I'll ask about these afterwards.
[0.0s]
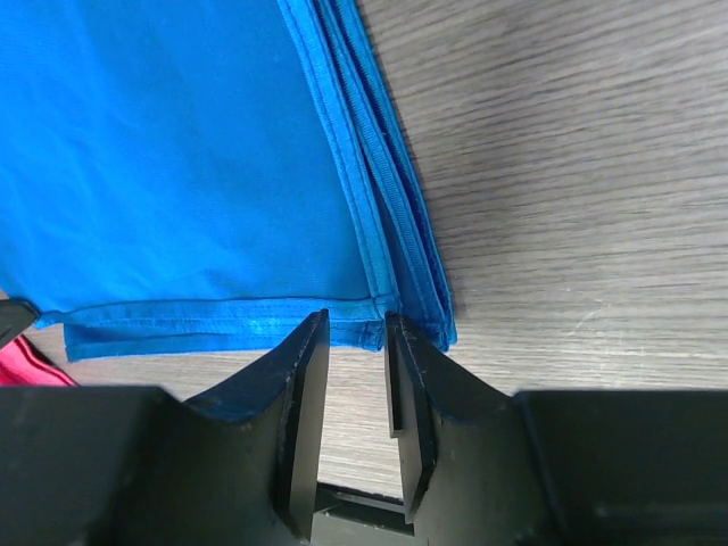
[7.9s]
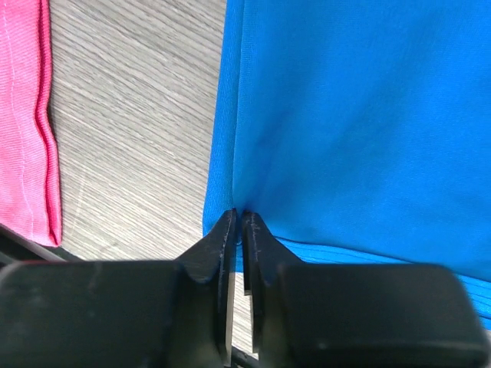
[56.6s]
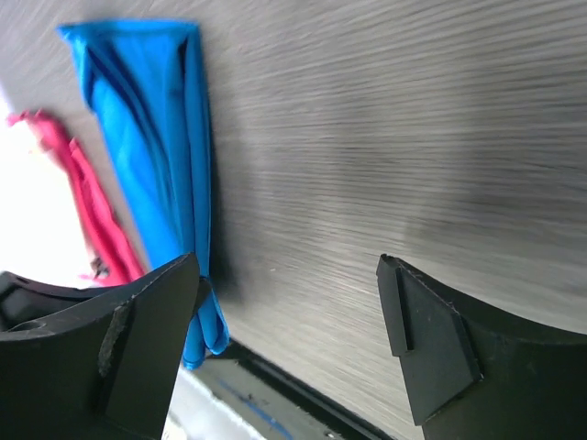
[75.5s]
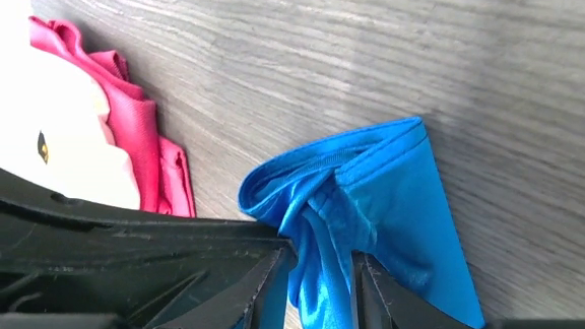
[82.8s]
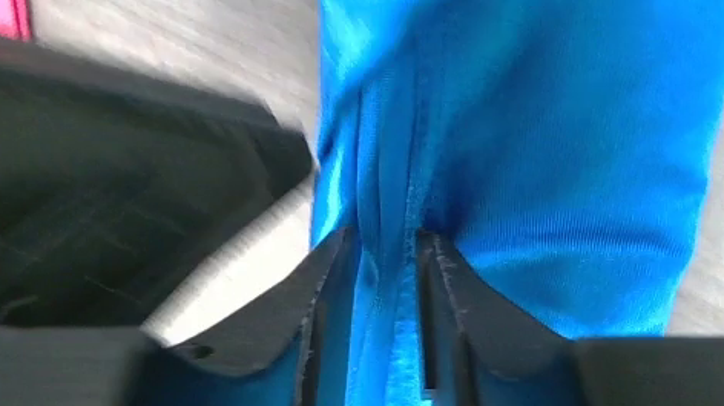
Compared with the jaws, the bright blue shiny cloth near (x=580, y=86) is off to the right.
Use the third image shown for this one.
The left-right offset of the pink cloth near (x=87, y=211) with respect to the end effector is 27cm left.
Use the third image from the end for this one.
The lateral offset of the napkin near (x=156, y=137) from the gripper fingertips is 10cm left.
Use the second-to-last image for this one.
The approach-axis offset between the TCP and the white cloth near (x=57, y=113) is 16cm.
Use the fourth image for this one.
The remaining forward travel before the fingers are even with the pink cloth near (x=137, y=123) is 13cm.
